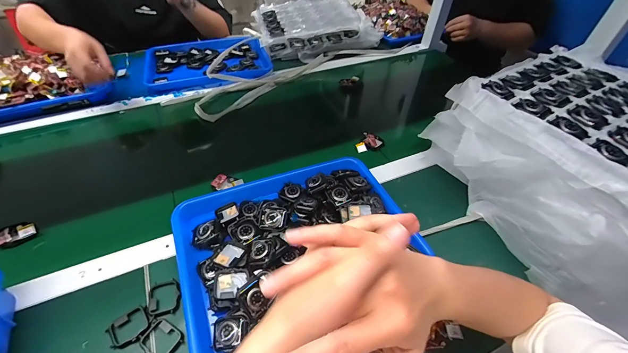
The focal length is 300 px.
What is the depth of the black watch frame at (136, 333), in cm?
36.5
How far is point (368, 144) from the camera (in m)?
0.602
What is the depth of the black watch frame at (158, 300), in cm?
39.0
